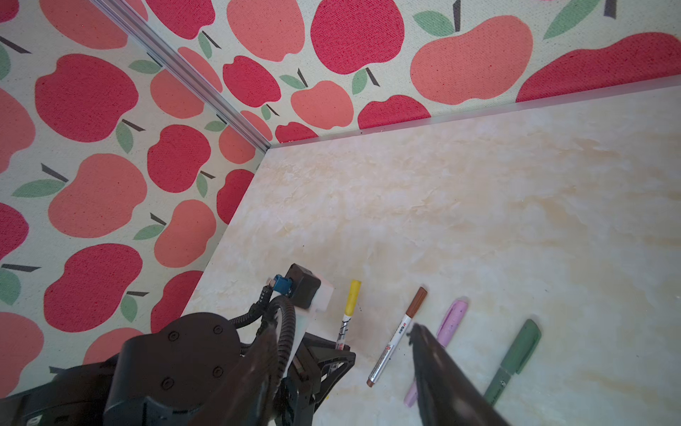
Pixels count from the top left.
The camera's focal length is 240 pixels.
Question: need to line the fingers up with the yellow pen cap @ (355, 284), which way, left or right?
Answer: right

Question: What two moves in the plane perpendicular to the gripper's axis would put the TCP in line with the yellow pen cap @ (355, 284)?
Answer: right by 2.1 centimeters; down by 17.3 centimeters

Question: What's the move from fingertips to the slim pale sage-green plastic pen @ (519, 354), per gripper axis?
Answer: right by 18.9 centimeters; down by 16.3 centimeters; forward by 9.6 centimeters

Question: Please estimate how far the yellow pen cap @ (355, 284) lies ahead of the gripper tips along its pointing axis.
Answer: 20.2 centimeters

